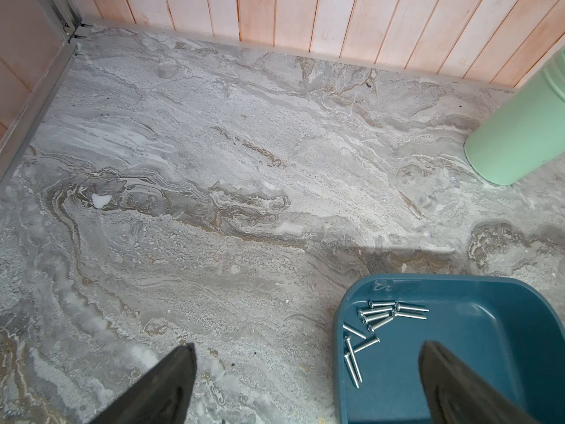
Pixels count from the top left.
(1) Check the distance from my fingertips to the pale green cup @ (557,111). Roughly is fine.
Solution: The gap is 40 cm.
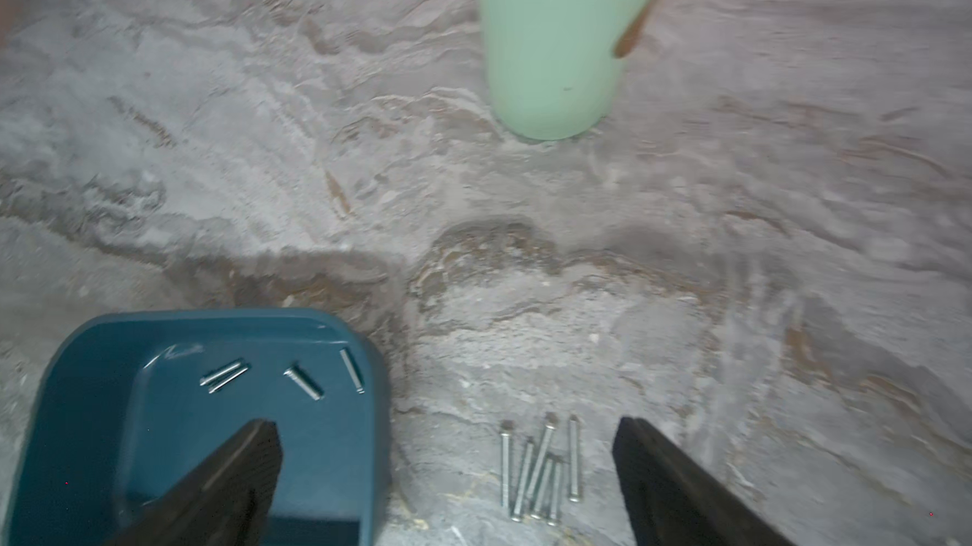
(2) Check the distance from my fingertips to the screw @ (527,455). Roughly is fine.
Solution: The gap is 18 cm.
